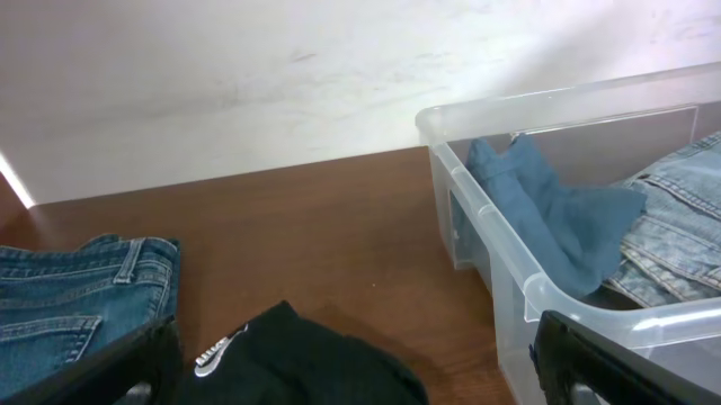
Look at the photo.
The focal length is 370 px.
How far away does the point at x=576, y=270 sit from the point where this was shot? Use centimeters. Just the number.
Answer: 26.6
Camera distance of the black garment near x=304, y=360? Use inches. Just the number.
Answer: 9.5
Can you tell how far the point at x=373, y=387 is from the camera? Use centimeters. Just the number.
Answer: 22.3
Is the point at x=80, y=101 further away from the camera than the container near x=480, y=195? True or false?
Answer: true
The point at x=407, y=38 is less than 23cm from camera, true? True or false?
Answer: false
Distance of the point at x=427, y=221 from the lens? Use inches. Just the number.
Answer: 17.1
